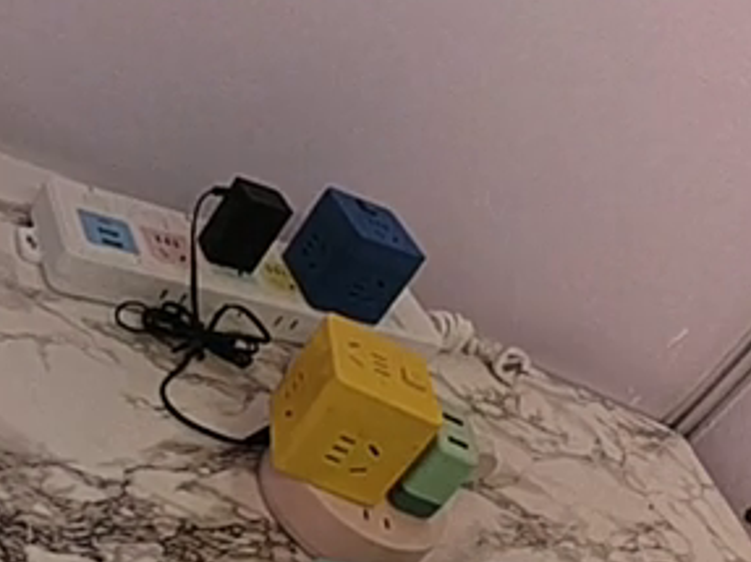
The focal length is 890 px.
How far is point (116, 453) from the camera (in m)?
0.401
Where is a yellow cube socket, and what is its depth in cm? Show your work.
Position in the image: (354, 406)
Edges: (316, 484), (395, 342)
Apparent span = sqrt((395 - 316)^2 + (484 - 342)^2) = 162 px
Real span: about 7.9 cm
Distance from the camera = focal length * real span / apparent span = 890 * 7.9 / 162 = 43.4 cm
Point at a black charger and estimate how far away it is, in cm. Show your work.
Position in the image: (249, 215)
Edges: (224, 265), (265, 187)
Apparent span = sqrt((265 - 224)^2 + (265 - 187)^2) = 88 px
Real span: about 5.4 cm
Distance from the camera = focal length * real span / apparent span = 890 * 5.4 / 88 = 54.6 cm
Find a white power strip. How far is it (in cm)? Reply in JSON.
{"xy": [103, 247], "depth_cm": 46.9}
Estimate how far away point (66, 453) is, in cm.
38.2
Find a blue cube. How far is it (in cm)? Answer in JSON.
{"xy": [354, 254], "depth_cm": 54.1}
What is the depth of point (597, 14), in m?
0.623
